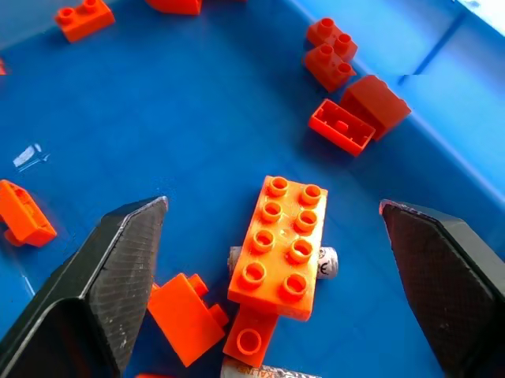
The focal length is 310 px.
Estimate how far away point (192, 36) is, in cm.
19.2
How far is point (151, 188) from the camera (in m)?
0.15
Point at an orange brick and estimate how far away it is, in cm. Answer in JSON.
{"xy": [276, 271], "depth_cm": 11.4}
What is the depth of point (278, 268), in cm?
11.5
